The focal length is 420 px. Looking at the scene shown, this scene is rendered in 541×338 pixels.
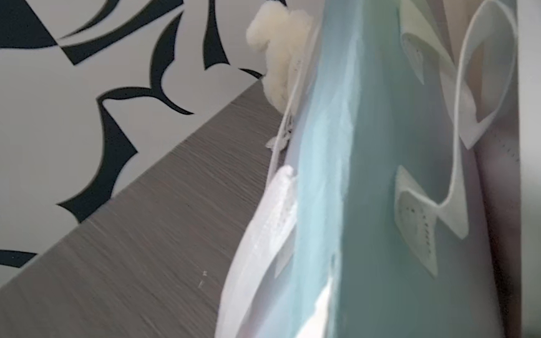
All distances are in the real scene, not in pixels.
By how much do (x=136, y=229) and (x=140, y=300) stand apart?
103 mm

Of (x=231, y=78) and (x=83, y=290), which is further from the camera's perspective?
(x=231, y=78)

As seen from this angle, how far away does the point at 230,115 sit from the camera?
0.623 meters

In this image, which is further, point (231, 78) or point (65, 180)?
point (231, 78)

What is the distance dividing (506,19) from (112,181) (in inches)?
23.60

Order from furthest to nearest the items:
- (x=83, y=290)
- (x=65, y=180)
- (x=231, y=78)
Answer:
(x=231, y=78) → (x=65, y=180) → (x=83, y=290)

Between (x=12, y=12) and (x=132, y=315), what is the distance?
338mm

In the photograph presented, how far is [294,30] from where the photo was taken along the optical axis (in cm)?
46.4

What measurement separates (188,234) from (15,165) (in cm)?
24.1

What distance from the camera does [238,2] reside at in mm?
671

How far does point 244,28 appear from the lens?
0.690 metres

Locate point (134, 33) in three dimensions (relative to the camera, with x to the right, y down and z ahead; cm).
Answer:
(-16.9, -16.7, 60.6)

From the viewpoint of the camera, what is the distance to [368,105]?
106mm

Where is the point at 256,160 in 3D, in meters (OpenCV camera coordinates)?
(-0.012, -0.009, 0.522)

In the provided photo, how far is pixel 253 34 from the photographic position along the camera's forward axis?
0.524m

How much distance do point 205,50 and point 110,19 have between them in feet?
0.428

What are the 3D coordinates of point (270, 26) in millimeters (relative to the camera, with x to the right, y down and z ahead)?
(4, -154, 499)

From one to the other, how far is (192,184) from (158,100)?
167 millimetres

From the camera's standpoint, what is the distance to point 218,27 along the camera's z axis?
66.5 centimetres

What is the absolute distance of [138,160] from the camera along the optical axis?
661 mm

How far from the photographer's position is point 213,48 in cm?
67.3

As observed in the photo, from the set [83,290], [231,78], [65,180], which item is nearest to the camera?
[83,290]
